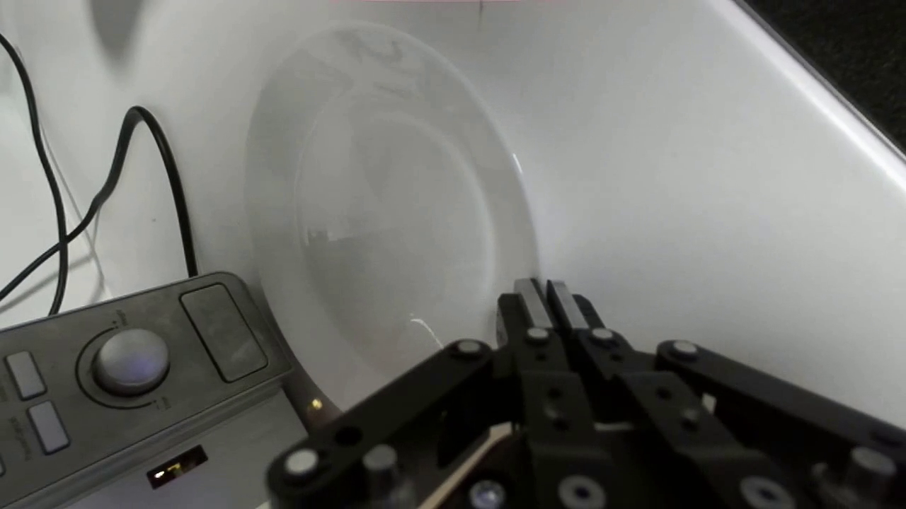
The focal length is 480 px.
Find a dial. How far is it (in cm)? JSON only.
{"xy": [132, 363], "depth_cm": 23.6}
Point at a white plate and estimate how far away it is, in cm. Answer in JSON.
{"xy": [396, 213], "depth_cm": 22.5}
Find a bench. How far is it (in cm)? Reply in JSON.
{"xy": [672, 177], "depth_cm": 14.7}
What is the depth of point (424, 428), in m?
0.10
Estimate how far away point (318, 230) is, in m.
0.26
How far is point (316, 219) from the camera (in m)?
0.26
